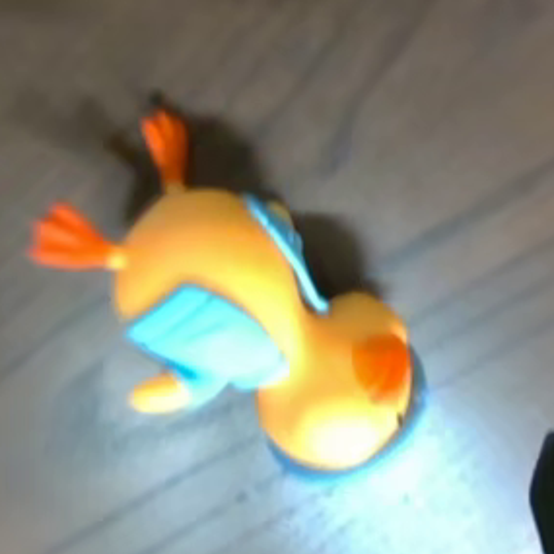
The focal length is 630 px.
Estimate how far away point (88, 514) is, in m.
0.236
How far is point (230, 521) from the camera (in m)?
0.238
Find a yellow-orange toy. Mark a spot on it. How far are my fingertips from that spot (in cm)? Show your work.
Where the fingertips would meet: pixel (220, 478), depth ≈ 9.5 cm
Yellow-orange toy: pixel (224, 310), depth ≈ 16.2 cm
Forward = object depth − fingertip depth = 16.2 − 9.5 = 6.7 cm
Right of the fingertips ≈ 0.1 cm
Down from the fingertips ≈ -1.8 cm
Distance = √(forward² + right² + down²) = √(6.7² + 0.1² + (-1.8)²) = 6.9 cm
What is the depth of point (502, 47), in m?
0.194
